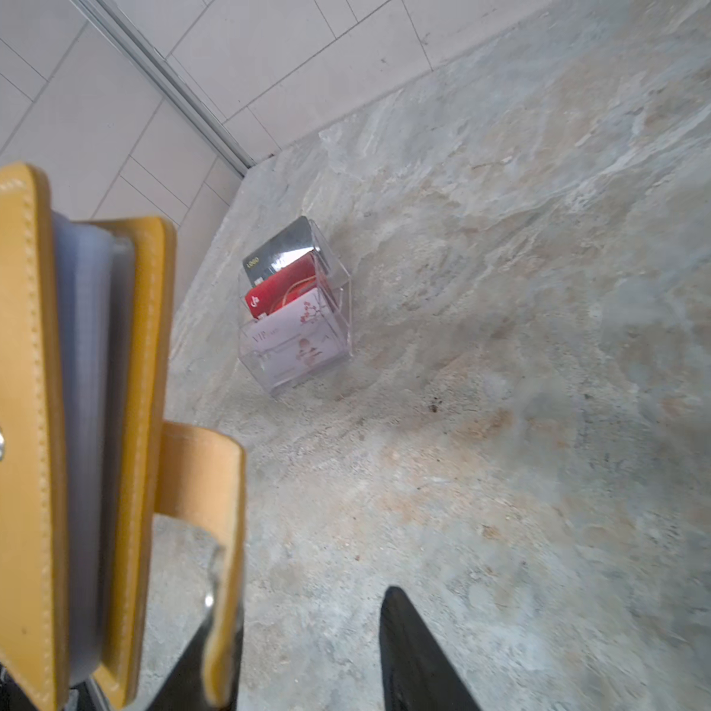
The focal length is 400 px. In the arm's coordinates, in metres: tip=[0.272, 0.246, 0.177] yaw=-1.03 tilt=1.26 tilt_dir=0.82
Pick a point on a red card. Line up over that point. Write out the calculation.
Red card: at (279, 290)
Spot straight below the gripper: (525, 669)
Error right in the picture ≈ -0.108 m
Error up in the picture ≈ 0.290 m
Picture right, in the arm's axes = (cos(yaw), sin(yaw)) = (cos(-1.03), sin(-1.03)) = (0.515, -0.857)
Picture up, in the arm's axes = (-sin(yaw), cos(yaw)) = (0.857, 0.515)
Move = error right × picture right + error up × picture up = -0.108 × (0.515, -0.857) + 0.290 × (0.857, 0.515) = (0.193, 0.242) m
Target = tip + move = (0.272, 0.246) + (0.193, 0.242) = (0.465, 0.488) m
Length of the move = √(0.193² + 0.242²) = 0.310 m
Already lined up (within 0.02 m)? 0.310 ≥ 0.02, so no
